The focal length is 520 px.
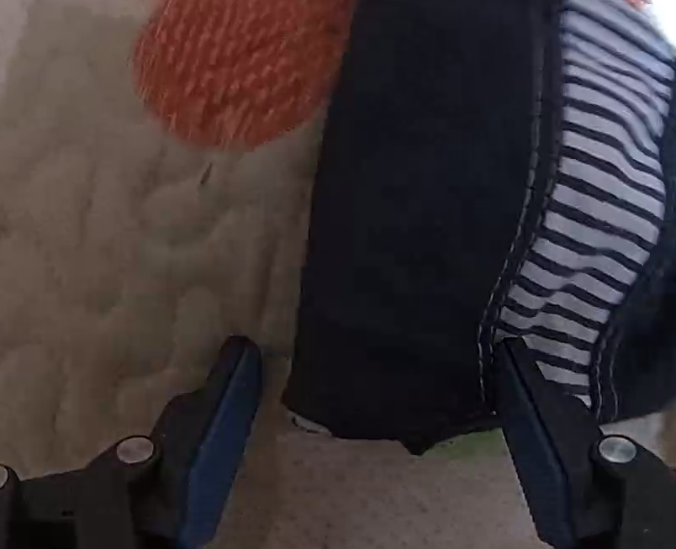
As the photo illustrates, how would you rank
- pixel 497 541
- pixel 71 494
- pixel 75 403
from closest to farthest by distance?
pixel 71 494
pixel 75 403
pixel 497 541

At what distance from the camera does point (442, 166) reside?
0.344 ft

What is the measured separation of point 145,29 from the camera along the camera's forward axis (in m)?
0.116

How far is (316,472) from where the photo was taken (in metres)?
0.121

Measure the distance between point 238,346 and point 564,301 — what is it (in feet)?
0.236

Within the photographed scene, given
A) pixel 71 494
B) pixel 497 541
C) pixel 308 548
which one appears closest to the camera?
pixel 71 494

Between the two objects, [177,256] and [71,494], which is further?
[177,256]

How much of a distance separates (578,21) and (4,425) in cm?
16.2

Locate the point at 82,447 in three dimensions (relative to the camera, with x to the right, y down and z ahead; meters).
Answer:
(-0.056, 0.039, 0.099)

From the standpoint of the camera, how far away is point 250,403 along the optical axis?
0.348ft

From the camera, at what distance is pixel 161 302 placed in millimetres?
110

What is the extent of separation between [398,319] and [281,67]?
0.074m

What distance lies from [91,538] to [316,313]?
63 mm

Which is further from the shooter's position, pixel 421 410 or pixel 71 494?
pixel 421 410

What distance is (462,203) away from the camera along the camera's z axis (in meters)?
0.104

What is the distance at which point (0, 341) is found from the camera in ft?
0.305

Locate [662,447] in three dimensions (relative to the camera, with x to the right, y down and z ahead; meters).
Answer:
(0.126, 0.073, 0.168)

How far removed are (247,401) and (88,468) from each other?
3.9 cm

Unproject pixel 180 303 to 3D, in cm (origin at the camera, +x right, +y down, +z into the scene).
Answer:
(-3.5, 0.7, 11.2)

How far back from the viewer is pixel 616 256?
106mm

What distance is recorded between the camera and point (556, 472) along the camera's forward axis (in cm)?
7.4

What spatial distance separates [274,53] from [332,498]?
0.117 meters
